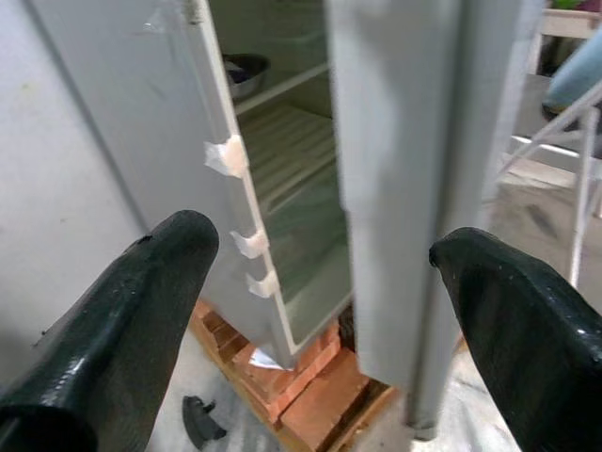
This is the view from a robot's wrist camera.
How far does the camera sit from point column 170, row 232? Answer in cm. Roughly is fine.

9 centimeters

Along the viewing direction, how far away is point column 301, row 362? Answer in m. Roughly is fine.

0.74 meters

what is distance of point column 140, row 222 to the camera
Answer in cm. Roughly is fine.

88 centimeters

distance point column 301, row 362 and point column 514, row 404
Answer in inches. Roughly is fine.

28 inches

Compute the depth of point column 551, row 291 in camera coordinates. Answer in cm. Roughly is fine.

6 centimeters

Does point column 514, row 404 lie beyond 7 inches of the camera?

no

